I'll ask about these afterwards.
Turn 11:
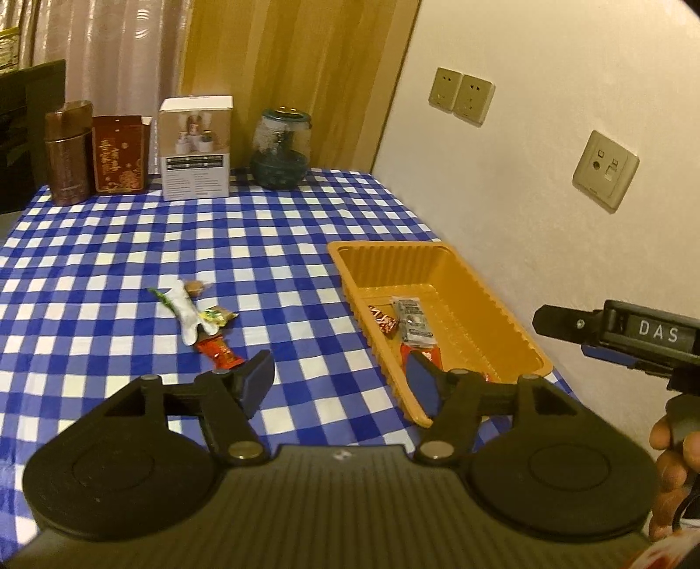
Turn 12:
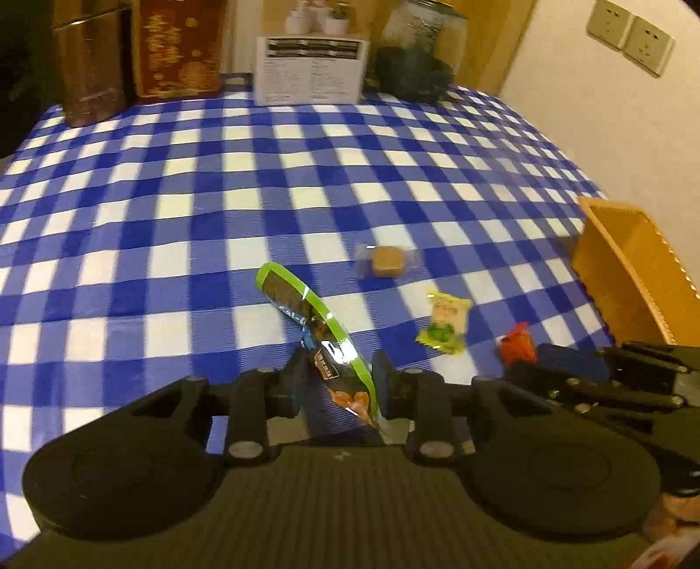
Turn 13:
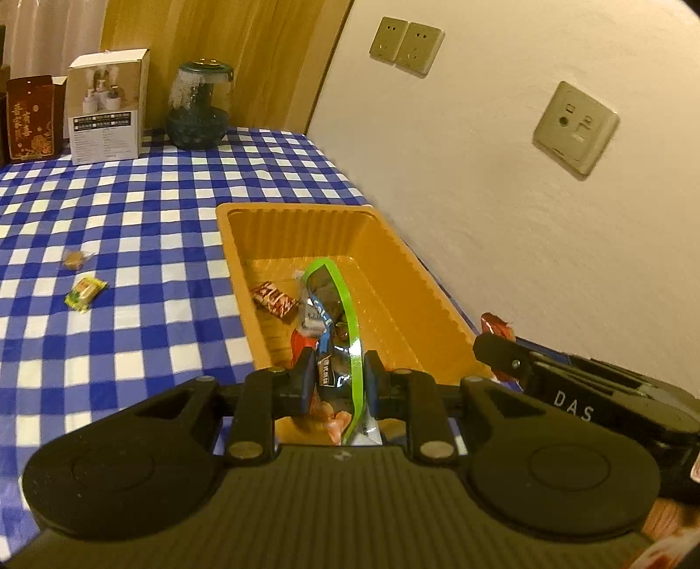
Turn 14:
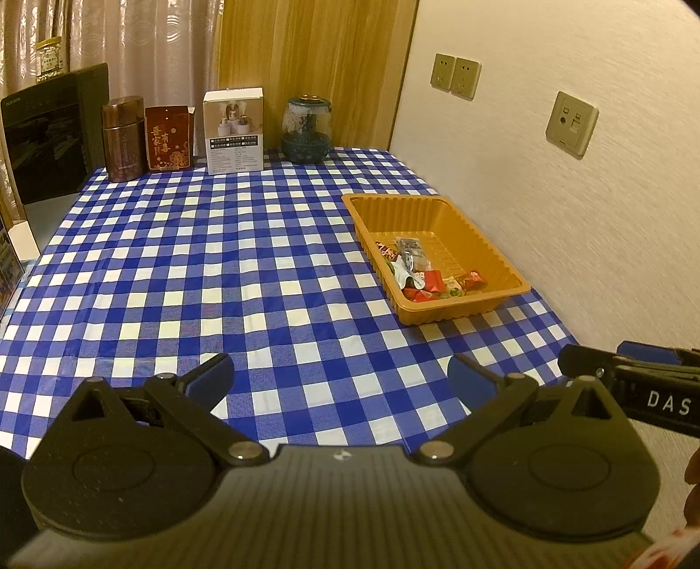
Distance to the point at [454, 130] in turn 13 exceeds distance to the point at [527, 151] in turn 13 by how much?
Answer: 3.4 inches.
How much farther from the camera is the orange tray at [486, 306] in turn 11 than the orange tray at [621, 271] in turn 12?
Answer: 8.8 inches.
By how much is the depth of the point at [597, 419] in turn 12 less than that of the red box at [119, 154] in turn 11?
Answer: 15.1 inches.
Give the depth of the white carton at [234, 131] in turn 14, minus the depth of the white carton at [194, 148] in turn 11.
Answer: 5.1 inches.
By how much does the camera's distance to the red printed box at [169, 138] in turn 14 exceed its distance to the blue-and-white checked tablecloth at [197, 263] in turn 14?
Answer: 6.5 inches.
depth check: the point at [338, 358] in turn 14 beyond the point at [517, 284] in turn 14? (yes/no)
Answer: No.
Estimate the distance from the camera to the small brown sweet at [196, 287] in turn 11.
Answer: 15.4 inches.
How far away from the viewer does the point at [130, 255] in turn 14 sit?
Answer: 17.5 inches.
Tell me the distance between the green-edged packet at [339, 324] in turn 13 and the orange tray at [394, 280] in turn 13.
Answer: 9.4 inches.
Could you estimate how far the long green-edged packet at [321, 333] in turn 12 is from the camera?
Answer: 6.0 inches.
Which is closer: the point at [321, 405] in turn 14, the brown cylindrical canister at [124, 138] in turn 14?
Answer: The point at [321, 405] in turn 14.
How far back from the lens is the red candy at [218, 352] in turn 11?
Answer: 12.5 inches.
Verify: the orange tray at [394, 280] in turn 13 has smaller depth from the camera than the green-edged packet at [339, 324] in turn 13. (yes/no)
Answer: No.
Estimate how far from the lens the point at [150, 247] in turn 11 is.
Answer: 17.4 inches.
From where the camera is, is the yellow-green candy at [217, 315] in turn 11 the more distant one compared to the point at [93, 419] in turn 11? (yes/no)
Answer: Yes.
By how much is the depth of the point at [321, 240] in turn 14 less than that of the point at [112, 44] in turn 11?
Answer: 13.0 inches.
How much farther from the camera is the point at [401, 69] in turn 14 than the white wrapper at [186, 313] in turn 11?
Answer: 17.3 inches.
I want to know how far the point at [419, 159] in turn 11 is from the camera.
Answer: 26.9 inches.
